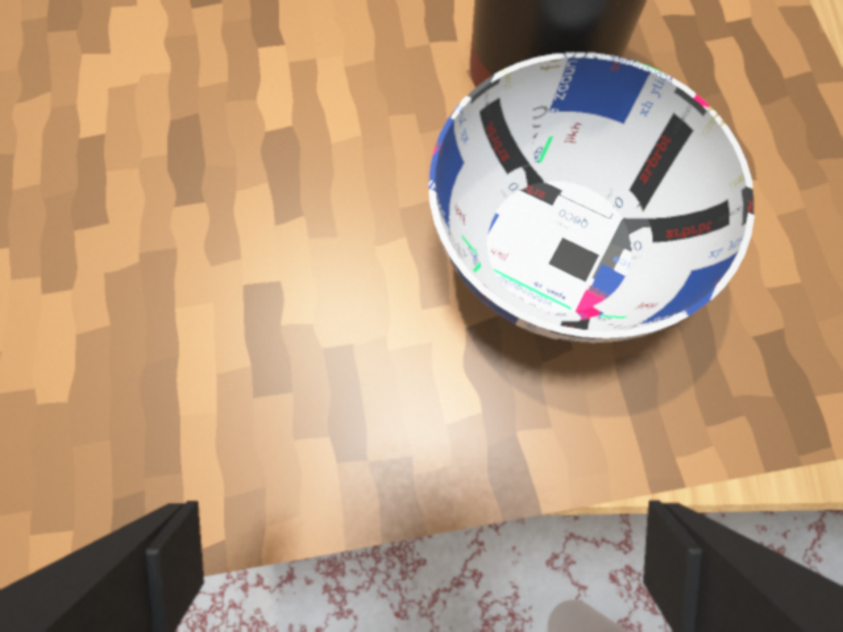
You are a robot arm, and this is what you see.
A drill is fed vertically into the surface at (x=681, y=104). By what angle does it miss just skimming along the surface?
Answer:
6 deg
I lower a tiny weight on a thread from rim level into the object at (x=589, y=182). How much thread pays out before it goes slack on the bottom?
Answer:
0.038 meters
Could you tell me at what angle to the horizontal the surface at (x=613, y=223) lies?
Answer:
0 deg
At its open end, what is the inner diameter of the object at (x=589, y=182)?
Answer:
0.082 meters
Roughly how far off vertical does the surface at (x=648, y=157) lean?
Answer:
29 deg
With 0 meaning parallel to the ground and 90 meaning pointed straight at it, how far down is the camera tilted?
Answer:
72 deg
